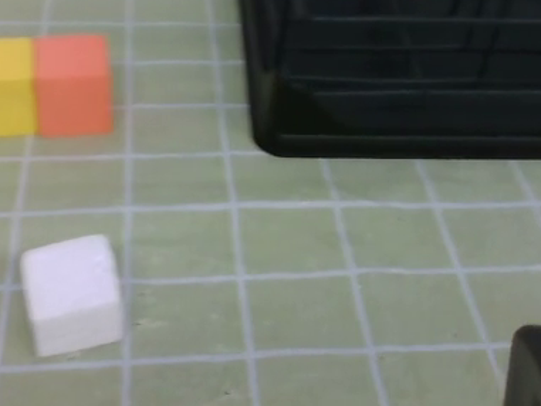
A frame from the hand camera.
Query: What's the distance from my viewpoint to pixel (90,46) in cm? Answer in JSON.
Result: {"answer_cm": 44.8}
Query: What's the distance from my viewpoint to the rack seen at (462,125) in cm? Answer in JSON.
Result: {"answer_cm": 45.5}
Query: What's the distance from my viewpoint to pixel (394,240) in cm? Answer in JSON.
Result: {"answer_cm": 41.5}
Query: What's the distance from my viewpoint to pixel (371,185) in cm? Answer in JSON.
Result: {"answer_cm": 44.4}
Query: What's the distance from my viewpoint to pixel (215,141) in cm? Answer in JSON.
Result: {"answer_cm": 46.0}
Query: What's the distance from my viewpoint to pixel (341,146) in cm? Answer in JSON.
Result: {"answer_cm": 45.2}
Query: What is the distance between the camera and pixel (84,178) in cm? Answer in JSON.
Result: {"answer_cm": 42.8}
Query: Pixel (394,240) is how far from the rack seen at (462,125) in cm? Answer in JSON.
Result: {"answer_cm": 8.3}
